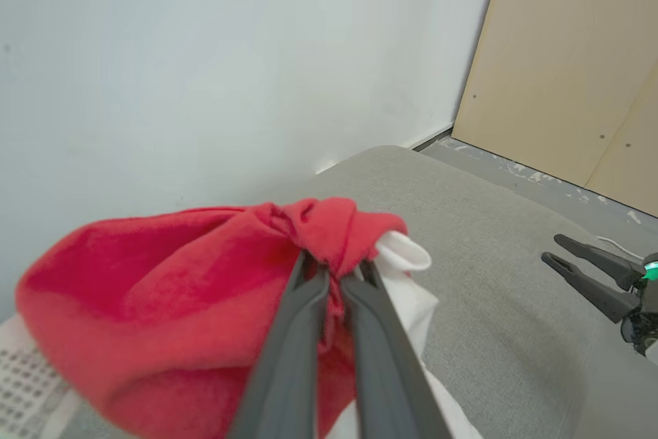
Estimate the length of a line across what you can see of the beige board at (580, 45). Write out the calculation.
Physical size: about 51.1 cm
Endpoints: (488, 10), (649, 71)
Size in pixels = sqrt((649 - 488)^2 + (71 - 10)^2) = 172 px
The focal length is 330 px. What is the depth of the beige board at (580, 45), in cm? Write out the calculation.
Distance from the camera = focal length * physical size / size in pixels = 330 * 51.1 / 172 = 98.0 cm
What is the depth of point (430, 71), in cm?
110.1
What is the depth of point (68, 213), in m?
0.517
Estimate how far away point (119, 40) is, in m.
0.467
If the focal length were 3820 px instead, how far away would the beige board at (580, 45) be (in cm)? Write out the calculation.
Distance from the camera = focal length * physical size / size in pixels = 3820 * 51.1 / 172 = 1134.9 cm
